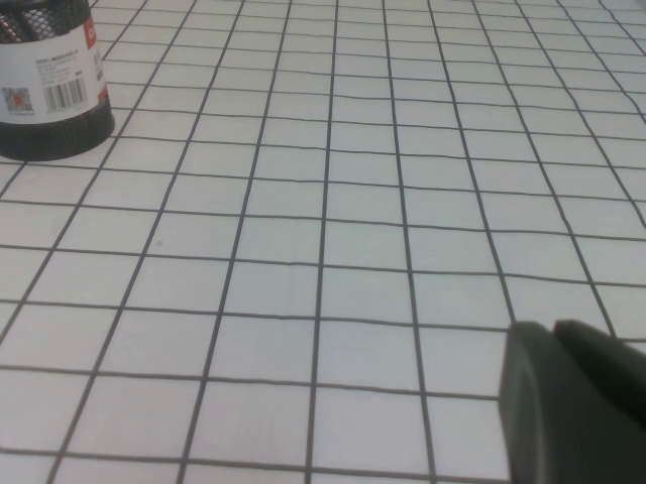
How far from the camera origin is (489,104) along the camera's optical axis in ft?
1.599

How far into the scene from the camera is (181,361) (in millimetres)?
278

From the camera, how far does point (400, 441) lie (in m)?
0.252

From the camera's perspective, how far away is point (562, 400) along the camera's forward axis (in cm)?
7.1

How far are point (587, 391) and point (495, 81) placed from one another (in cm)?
48.6

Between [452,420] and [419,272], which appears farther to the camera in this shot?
[419,272]

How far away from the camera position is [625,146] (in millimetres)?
446

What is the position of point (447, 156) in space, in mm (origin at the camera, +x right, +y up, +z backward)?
(92, 64, -424)

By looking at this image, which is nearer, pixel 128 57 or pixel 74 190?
pixel 74 190

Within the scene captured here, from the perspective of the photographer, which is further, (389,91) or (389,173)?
(389,91)

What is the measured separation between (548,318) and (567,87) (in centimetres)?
28.5

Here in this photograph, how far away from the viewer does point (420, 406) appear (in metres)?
0.265

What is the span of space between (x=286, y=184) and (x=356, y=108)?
0.118 meters

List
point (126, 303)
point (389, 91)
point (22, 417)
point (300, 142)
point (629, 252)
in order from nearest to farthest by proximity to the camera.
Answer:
point (22, 417) < point (126, 303) < point (629, 252) < point (300, 142) < point (389, 91)

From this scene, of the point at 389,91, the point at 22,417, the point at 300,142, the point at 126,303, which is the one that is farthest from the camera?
the point at 389,91

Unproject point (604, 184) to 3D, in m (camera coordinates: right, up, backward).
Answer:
(0.192, 0.043, -0.408)

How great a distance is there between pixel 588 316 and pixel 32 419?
0.868 feet

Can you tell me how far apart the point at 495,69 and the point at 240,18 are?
0.251 meters

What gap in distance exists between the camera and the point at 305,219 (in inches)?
14.29

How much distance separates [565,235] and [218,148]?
0.230 metres

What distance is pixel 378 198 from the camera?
383 millimetres

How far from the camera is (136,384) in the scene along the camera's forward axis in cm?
26.8

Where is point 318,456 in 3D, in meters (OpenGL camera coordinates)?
(0.002, -0.083, -0.245)
